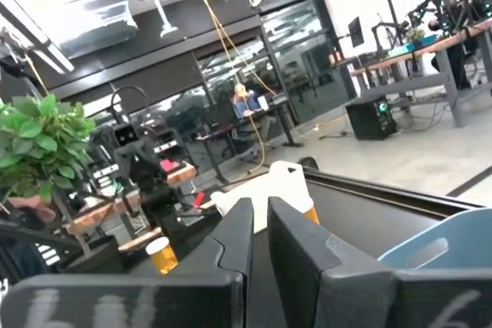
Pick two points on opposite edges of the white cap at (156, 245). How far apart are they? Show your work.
Actual span ~ 4.6 cm
Endpoints: (147, 251), (167, 239)
Apparent span = sqrt((167 - 147)**2 + (251 - 239)**2) = 23 px
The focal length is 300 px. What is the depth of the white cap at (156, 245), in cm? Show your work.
Distance = focal length * actual span / apparent span = 300 * 4.6 / 23 = 60.0 cm
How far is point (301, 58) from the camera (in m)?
5.269
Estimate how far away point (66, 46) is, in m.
3.294
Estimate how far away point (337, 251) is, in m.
0.065
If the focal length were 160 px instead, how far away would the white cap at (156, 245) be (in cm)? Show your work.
Distance = focal length * actual span / apparent span = 160 * 4.6 / 23 = 32.0 cm
